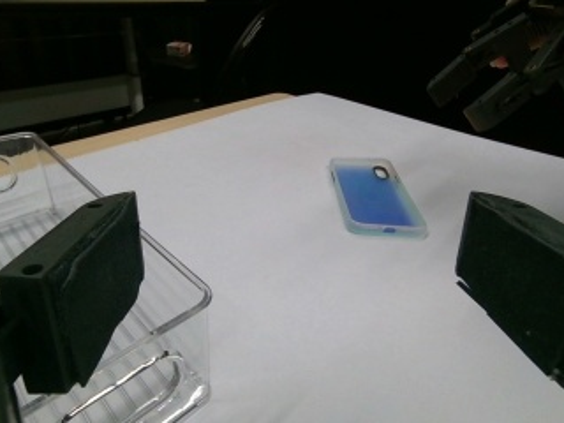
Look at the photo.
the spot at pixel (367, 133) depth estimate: 57.9 centimeters
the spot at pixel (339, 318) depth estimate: 26.3 centimeters
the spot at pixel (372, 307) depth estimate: 27.4 centimeters
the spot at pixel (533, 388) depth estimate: 22.7 centimeters
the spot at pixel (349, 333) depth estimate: 25.2 centimeters
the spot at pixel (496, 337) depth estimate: 25.8 centimeters
